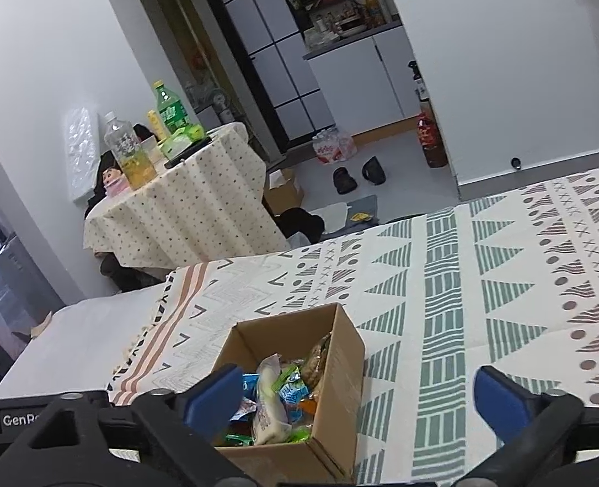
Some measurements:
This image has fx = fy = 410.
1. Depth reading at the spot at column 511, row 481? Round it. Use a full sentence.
The camera's distance to the spot at column 511, row 481 comes out to 5cm.
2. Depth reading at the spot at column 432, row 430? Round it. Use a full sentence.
The camera's distance to the spot at column 432, row 430 comes out to 35cm.
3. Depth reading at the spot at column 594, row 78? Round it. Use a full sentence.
The camera's distance to the spot at column 594, row 78 comes out to 116cm.
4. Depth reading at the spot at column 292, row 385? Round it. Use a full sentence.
The camera's distance to the spot at column 292, row 385 comes out to 41cm.
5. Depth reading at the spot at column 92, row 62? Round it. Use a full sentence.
The camera's distance to the spot at column 92, row 62 comes out to 168cm.
